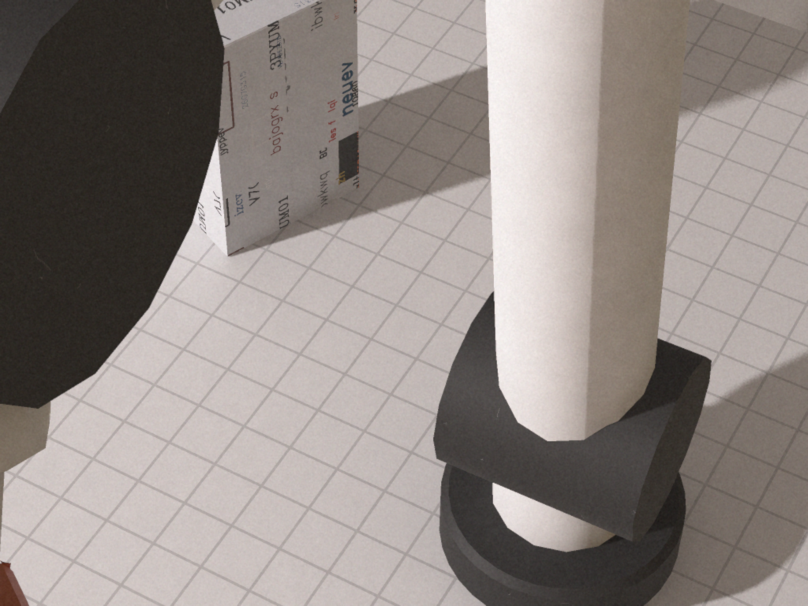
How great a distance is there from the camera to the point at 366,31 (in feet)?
4.142

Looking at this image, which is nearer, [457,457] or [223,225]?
[457,457]

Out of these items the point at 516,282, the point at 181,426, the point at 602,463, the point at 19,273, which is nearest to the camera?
the point at 19,273

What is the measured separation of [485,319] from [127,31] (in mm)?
545

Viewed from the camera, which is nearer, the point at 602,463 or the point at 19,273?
the point at 19,273

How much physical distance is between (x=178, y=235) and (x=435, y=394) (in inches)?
25.44

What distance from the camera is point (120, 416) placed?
105.3 cm

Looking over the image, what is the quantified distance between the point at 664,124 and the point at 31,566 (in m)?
0.441

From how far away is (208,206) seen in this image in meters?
1.117

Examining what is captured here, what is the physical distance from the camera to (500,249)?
797 mm

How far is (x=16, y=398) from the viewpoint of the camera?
1.260ft

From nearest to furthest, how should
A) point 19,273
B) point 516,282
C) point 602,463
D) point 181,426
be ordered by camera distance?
point 19,273 < point 516,282 < point 602,463 < point 181,426

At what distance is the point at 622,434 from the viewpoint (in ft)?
2.868

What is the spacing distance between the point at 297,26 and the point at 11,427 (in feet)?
2.187

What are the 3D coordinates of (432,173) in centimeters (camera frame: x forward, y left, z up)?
(117.7, -1.7, 7.8)

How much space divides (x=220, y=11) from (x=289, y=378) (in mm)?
203

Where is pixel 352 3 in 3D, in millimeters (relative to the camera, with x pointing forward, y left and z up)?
(1058, 28, 163)

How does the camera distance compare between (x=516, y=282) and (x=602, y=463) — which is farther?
(x=602, y=463)

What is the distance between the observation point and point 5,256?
36.0cm

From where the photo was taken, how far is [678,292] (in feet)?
3.660

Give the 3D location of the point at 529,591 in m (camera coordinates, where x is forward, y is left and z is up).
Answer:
(0.943, -0.061, -0.140)

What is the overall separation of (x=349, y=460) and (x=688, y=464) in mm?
181

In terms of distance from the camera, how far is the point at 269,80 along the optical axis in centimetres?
105.5
